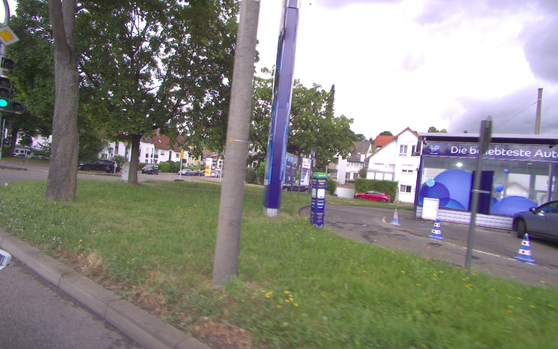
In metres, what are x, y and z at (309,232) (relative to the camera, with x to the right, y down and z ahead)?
(0.71, 1.17, 6.89)

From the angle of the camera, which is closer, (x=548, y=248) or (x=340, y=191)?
(x=548, y=248)

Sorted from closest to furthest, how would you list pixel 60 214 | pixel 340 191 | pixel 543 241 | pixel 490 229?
pixel 60 214 → pixel 543 241 → pixel 490 229 → pixel 340 191

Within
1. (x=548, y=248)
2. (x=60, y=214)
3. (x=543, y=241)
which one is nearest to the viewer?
(x=60, y=214)

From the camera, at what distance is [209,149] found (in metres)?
11.5

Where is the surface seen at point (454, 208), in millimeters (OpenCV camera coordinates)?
(8207, 1165, 13542)

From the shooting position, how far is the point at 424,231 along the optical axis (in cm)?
1043

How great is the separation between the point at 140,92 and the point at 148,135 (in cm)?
160

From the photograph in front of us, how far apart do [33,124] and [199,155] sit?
28872 millimetres

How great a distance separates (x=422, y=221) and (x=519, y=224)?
3.72m

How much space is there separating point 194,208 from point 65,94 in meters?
4.50

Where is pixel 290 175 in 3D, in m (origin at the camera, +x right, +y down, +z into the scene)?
(0.52, -0.33, 14.87)

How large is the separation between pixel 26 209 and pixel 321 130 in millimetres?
17436

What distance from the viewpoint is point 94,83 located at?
13107 mm

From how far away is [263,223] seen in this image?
764 cm

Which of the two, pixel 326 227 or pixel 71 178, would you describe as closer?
pixel 71 178

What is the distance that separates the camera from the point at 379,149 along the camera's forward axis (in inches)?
1654

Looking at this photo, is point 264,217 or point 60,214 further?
point 264,217

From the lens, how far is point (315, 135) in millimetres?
20482

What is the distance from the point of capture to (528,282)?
5116mm

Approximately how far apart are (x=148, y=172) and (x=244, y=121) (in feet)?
165

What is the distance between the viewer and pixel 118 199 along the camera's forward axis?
900 cm

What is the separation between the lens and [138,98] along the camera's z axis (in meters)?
11.4
